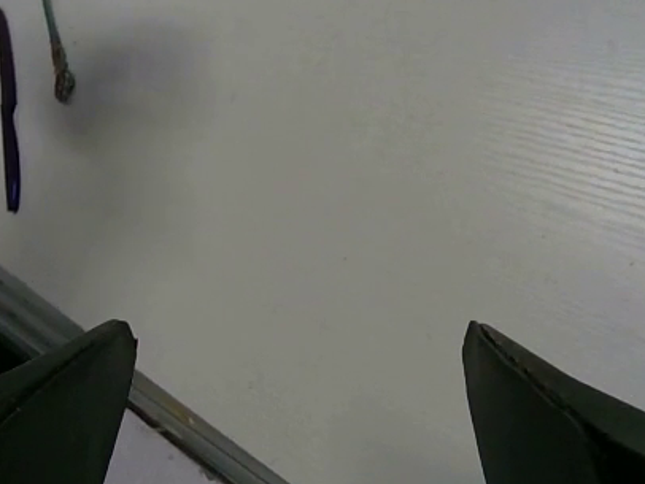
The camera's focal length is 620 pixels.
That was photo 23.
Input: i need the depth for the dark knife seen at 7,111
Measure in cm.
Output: About 57.9 centimetres
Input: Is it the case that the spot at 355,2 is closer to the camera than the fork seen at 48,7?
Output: Yep
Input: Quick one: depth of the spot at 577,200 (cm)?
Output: About 29.2 centimetres
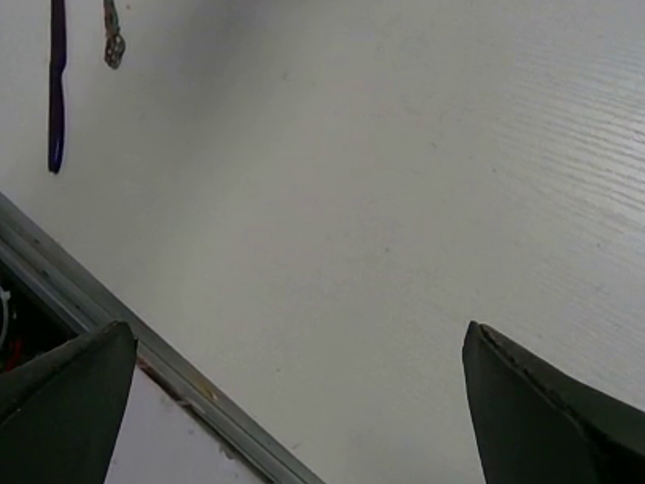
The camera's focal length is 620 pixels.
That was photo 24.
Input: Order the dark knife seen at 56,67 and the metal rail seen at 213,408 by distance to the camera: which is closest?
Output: The metal rail
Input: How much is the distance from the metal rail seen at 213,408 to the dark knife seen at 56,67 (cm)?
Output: About 36.7 centimetres
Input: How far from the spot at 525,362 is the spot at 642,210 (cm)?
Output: About 20.0 centimetres
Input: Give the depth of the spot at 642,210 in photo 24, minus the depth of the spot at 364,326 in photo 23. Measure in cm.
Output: -6.8 centimetres
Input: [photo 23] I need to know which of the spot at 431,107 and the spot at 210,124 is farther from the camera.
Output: The spot at 210,124
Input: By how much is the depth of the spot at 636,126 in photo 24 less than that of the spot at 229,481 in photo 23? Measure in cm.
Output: 9.6 centimetres
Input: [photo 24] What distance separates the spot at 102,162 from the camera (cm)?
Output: About 51.9 centimetres
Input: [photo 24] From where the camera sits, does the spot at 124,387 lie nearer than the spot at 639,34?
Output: Yep
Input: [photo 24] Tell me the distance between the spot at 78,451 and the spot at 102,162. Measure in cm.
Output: About 44.0 centimetres
